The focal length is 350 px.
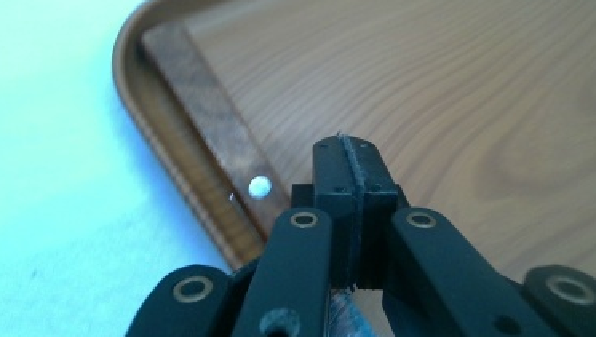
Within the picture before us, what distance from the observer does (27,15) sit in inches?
4.63

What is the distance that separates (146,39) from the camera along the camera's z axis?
0.352ft

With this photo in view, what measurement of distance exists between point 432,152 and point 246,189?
0.07m

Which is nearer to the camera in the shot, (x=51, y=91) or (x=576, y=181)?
(x=51, y=91)

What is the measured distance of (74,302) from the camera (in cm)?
9.5

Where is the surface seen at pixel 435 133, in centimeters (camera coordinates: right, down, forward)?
(5.4, -1.4, 13.4)

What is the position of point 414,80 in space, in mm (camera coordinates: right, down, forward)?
(48, -36, 139)

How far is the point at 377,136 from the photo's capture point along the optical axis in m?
0.13

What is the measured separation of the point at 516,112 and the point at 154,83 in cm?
14.5

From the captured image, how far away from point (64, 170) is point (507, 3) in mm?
202

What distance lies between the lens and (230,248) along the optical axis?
3.68 inches

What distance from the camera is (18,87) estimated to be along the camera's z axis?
110 mm

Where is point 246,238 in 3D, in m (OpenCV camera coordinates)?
(-0.015, 0.020, 0.100)

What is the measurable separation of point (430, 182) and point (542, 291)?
0.245 feet

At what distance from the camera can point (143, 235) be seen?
103 millimetres

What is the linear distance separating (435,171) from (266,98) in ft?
0.22

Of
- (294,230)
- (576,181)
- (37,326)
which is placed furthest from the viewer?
(576,181)

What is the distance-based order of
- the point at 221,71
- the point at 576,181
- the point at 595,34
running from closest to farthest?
1. the point at 221,71
2. the point at 576,181
3. the point at 595,34

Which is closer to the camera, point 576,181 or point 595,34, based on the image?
point 576,181

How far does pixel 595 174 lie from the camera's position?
14.5cm

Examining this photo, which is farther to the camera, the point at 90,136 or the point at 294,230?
the point at 90,136

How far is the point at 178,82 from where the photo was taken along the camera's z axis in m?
0.10

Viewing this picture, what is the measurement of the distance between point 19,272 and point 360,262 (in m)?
0.09
